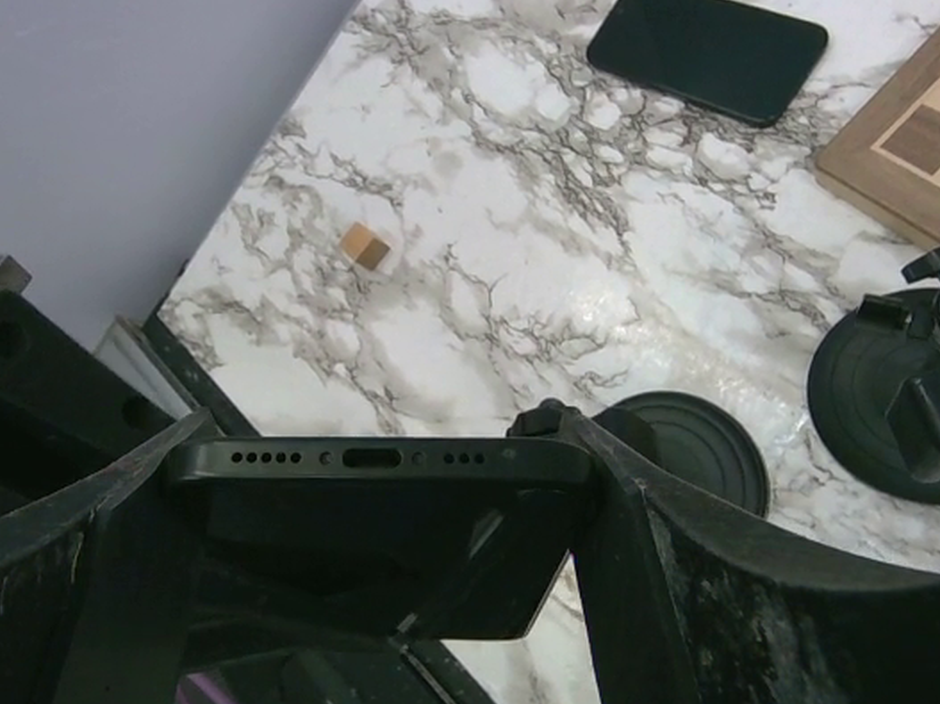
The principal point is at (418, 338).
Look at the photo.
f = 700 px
Q1. Roughly where is the phone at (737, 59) relative to the camera, in inches? Use x right, y down, z forward for the axes and give x, y, z.
A1. (8.2, -7.2, 17.8)

